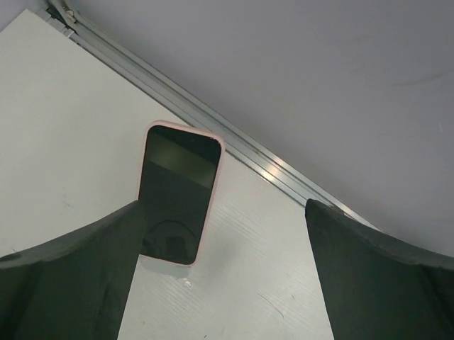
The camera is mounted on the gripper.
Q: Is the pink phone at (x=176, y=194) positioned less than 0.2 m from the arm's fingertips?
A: yep
